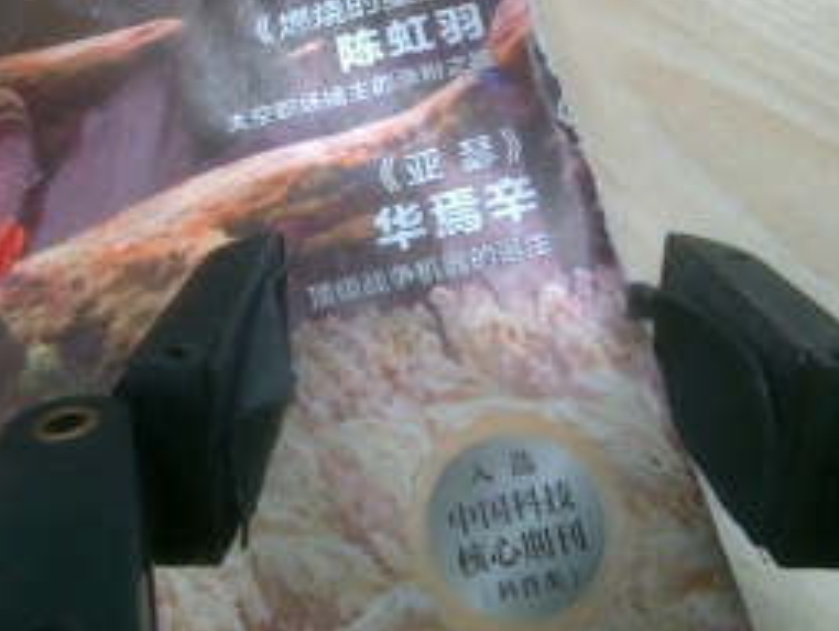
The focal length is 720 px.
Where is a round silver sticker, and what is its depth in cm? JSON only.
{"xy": [516, 510], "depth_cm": 8.6}
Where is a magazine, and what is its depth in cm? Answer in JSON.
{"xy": [87, 57], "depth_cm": 13.0}
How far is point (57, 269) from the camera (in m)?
0.117
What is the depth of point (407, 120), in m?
0.122
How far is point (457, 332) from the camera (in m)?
0.093
